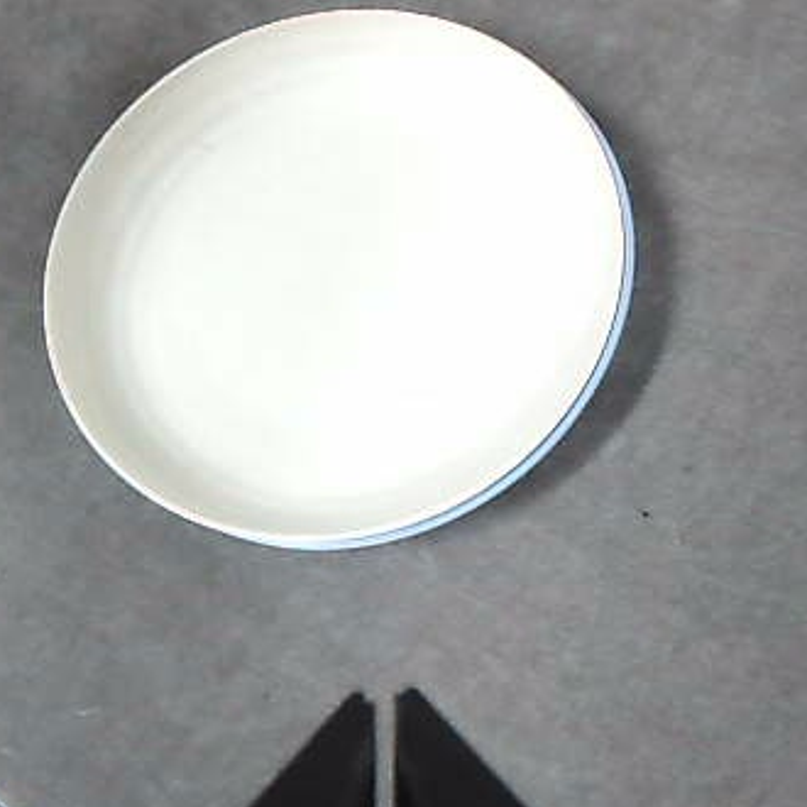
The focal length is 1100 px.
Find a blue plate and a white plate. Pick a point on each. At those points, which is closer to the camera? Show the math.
Blue plate: at (615, 250), depth ~ 36.5 cm
White plate: at (333, 270), depth ~ 40.7 cm
Compare the depths: 36.5 < 40.7
Closer to the camera: blue plate
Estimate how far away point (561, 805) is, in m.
0.335
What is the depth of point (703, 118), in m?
0.396
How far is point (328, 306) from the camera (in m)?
0.403
